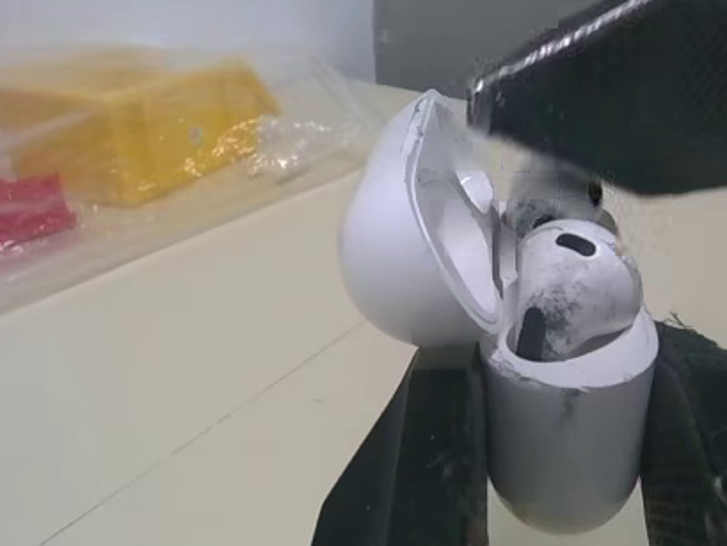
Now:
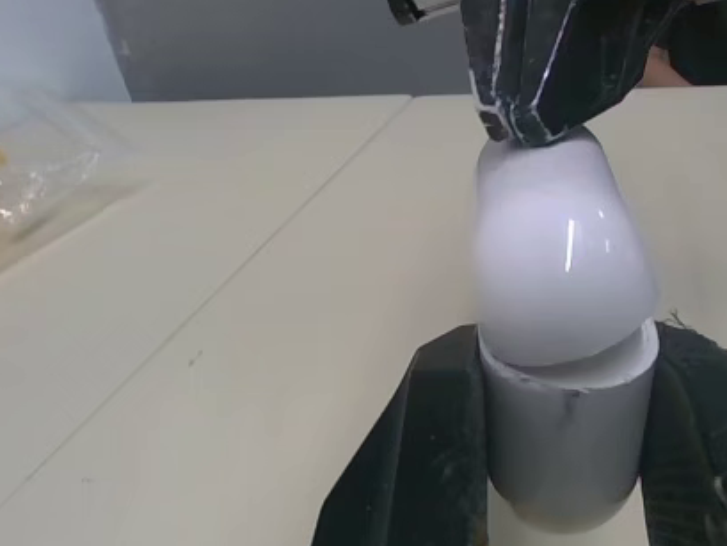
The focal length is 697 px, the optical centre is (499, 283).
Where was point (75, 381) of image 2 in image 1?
[320, 321]
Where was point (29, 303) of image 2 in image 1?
[285, 242]
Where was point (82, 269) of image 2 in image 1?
[331, 223]
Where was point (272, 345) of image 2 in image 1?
hidden
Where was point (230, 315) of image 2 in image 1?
hidden
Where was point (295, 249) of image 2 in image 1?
hidden
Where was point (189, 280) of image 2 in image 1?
hidden
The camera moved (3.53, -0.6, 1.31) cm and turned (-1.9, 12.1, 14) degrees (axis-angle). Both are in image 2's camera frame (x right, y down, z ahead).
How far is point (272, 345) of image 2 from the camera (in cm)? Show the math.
Match in image 1: hidden, so can't triangulate
Depth ≈ 30.7 cm
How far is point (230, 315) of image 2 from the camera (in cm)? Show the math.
Match in image 1: hidden, so can't triangulate
Depth ≈ 33.5 cm
